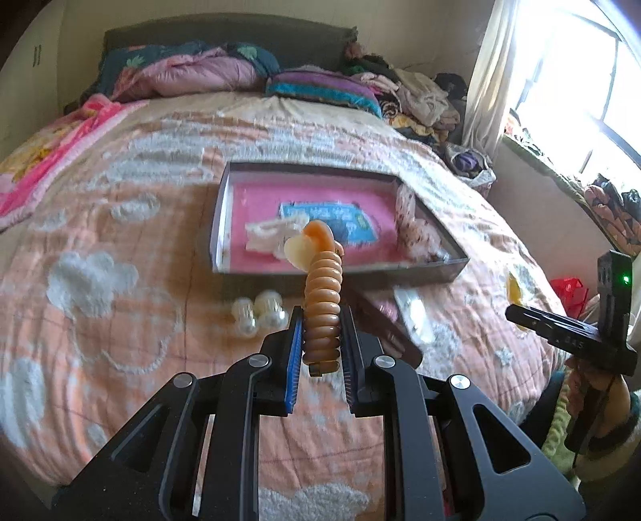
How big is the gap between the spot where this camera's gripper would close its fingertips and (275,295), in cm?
7.8

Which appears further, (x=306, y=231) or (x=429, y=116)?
(x=429, y=116)

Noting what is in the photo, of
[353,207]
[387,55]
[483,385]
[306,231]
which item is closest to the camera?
[306,231]

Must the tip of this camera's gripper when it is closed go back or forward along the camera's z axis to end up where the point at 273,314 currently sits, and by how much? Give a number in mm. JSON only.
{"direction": "forward", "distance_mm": 57}

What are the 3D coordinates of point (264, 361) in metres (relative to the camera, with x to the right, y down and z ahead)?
(-0.019, 0.036, 0.076)

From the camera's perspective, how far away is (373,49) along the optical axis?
157.0cm

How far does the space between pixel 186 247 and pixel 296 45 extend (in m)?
1.979

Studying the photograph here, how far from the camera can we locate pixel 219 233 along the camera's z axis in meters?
0.248

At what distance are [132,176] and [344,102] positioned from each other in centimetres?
106.5

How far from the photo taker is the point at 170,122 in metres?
0.502

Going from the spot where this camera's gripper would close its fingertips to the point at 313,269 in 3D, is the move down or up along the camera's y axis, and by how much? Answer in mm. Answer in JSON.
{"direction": "up", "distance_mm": 27}

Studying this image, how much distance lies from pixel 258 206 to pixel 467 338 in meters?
0.316

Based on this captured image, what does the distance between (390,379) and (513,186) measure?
194.3 cm

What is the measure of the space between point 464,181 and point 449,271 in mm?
1368

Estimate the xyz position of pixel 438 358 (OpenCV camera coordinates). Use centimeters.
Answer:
(12.4, 10.7, 22.0)

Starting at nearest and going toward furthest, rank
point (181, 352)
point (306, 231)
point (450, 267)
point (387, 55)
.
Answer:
point (306, 231) → point (181, 352) → point (450, 267) → point (387, 55)

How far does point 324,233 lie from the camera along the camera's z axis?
14.0 centimetres

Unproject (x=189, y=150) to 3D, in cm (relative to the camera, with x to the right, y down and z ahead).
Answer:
(-25.6, -20.5, 40.5)

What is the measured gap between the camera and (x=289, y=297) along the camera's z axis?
22.8 centimetres

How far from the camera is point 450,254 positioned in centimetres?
30.6

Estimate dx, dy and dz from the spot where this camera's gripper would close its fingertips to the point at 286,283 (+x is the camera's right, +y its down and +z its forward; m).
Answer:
(-0.028, -0.011, 0.080)

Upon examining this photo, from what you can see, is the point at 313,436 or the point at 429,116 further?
the point at 429,116

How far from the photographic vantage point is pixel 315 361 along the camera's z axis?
10.5cm

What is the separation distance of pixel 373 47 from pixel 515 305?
232.9 centimetres

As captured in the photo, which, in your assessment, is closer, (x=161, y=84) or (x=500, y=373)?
(x=500, y=373)

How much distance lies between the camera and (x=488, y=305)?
11.26 inches

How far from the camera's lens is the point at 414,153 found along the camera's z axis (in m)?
0.710
